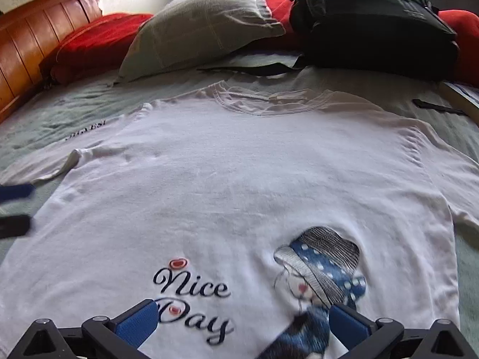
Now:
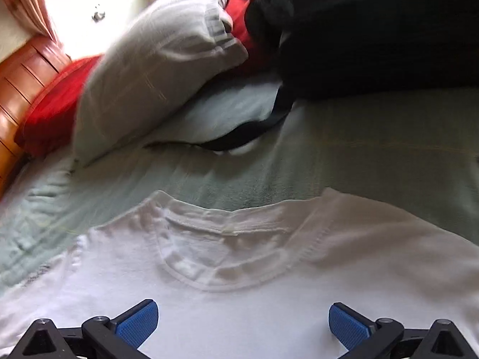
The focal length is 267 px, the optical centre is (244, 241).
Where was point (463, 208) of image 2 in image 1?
[403, 112]
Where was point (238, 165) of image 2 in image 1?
[273, 81]
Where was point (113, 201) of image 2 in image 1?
[175, 90]
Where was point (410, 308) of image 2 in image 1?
[374, 128]
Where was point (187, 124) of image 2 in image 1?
[232, 64]
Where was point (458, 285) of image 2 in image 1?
[398, 127]
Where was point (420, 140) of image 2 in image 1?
[381, 89]
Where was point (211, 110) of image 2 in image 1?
[248, 60]
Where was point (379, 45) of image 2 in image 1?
[365, 37]
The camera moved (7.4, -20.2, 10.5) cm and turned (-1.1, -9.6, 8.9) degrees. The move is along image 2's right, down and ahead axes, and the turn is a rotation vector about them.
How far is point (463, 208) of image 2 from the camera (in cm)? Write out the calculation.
In image 1: (403, 112)
Lens distortion: too large to triangulate
Depth by eye ≈ 15.3 cm
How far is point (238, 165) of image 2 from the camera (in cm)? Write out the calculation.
In image 1: (273, 81)
Lens distortion: too large to triangulate
Depth by eye ≈ 25.9 cm
